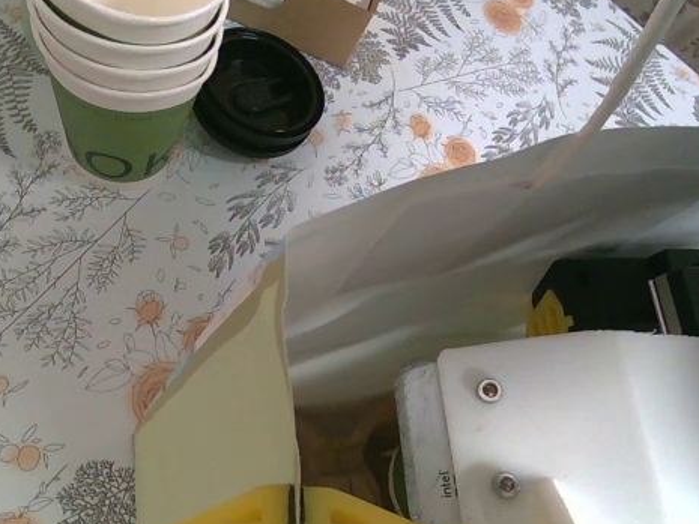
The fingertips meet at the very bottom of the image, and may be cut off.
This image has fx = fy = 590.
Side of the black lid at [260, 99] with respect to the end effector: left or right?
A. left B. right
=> A
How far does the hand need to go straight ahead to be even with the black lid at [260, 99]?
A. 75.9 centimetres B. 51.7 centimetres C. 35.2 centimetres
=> C
